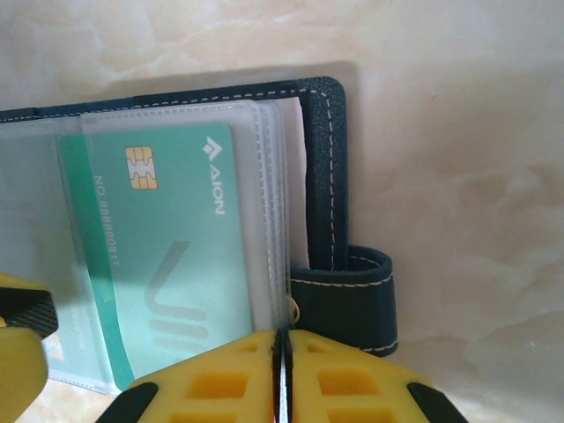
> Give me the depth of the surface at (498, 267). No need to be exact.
I'd say 8 centimeters.
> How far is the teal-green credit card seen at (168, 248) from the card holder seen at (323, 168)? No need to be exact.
It comes to 5 centimeters.
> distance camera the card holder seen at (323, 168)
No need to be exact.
Roughly 8 centimeters.
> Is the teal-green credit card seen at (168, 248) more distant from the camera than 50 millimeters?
yes
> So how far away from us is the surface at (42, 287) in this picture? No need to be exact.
Close to 11 centimeters.
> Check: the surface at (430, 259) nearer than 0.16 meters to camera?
yes
